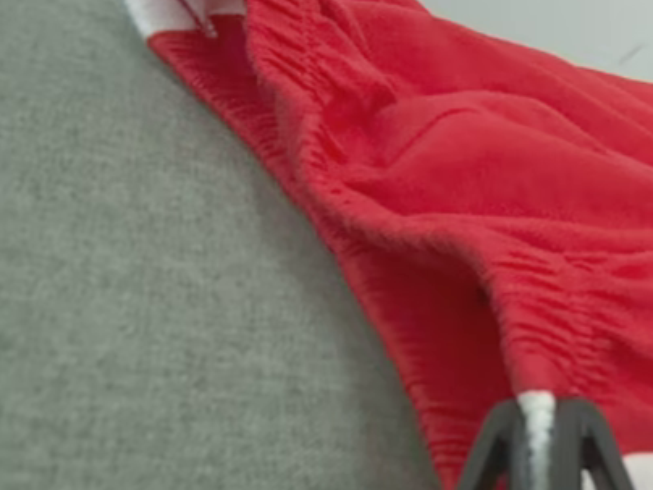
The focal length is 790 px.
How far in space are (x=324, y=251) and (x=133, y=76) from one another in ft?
0.169

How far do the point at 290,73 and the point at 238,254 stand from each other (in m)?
0.048

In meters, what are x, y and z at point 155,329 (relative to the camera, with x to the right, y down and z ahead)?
(-0.024, 0.013, 0.122)

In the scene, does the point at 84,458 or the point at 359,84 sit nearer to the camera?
the point at 84,458

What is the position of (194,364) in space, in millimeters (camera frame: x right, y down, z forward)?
(-19, 18, 119)

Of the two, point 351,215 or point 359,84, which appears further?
point 359,84

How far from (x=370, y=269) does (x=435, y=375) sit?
0.026 metres

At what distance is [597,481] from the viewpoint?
0.084 metres

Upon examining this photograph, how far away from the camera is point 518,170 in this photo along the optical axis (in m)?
0.171

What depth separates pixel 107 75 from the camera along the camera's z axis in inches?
6.67

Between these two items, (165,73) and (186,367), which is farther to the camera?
(165,73)

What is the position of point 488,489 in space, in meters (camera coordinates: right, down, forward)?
(0.018, 0.027, 0.085)

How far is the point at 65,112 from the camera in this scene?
15.6 cm

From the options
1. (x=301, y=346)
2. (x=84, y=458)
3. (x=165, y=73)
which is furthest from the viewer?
(x=165, y=73)

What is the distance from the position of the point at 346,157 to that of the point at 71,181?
0.052 meters

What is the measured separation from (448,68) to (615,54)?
0.978 feet

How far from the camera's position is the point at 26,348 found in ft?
0.367

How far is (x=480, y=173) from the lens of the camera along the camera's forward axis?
0.551 ft

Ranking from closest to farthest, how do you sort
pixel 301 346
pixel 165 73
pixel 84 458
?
pixel 84 458
pixel 301 346
pixel 165 73

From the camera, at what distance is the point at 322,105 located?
0.173 metres

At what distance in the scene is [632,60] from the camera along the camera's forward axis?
470 millimetres

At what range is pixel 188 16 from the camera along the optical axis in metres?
0.197

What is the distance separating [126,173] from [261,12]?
5.1 cm
